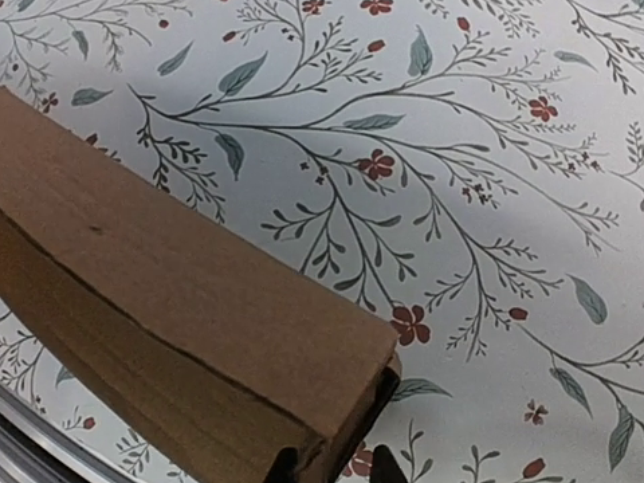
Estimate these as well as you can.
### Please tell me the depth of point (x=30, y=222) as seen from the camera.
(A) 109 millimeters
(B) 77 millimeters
B

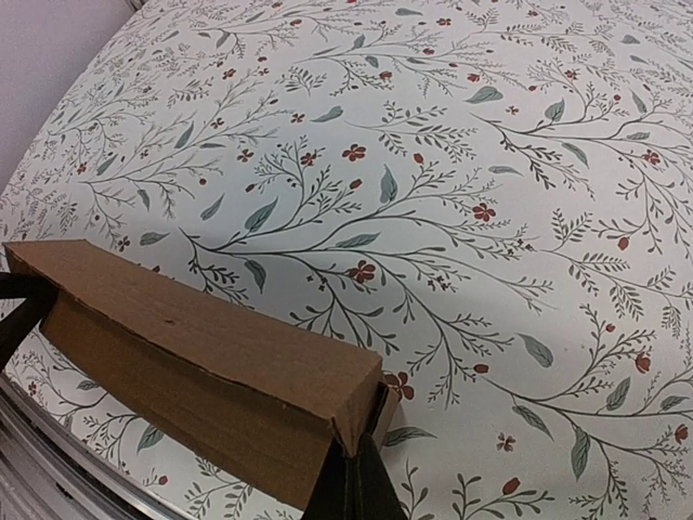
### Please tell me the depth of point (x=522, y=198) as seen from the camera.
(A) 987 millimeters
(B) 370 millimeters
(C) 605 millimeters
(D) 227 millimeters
D

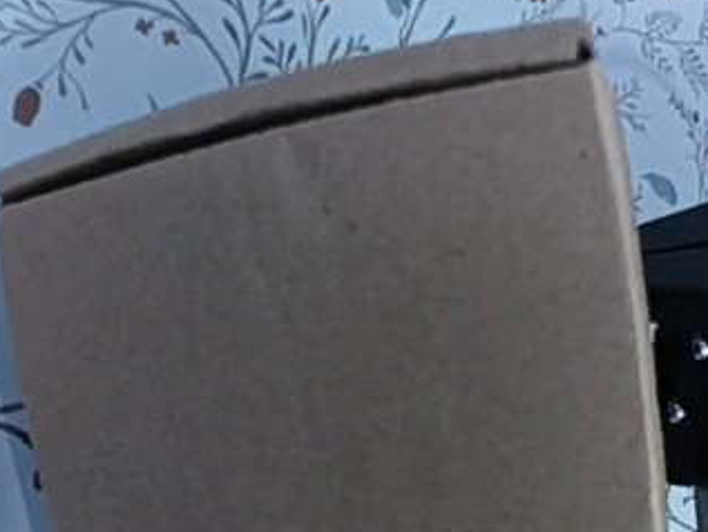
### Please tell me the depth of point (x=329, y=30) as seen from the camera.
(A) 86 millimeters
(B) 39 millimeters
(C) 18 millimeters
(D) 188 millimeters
D

